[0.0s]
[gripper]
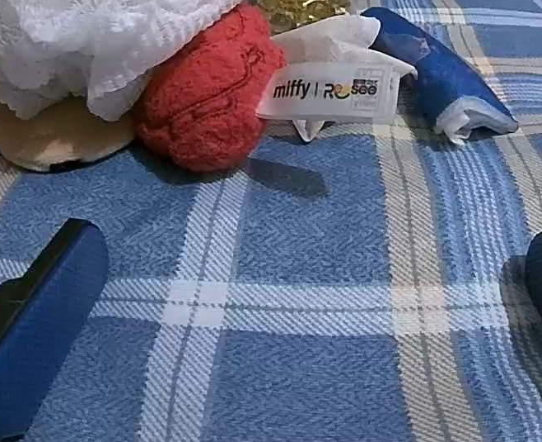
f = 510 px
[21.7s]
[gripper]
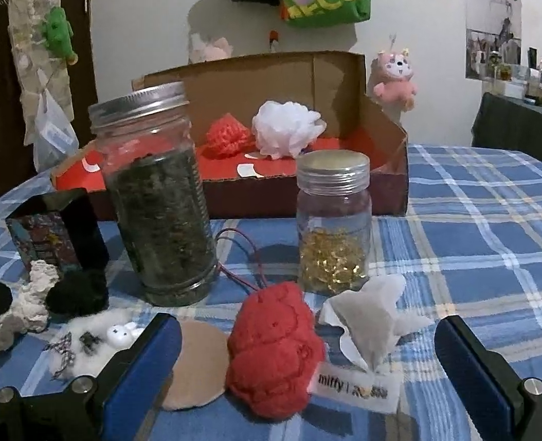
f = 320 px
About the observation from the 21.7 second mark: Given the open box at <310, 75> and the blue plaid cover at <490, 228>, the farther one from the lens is the open box.
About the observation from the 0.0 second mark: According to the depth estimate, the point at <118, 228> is 12.3 cm from the camera.
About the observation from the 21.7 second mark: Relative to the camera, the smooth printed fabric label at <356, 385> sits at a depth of 9.8 cm.
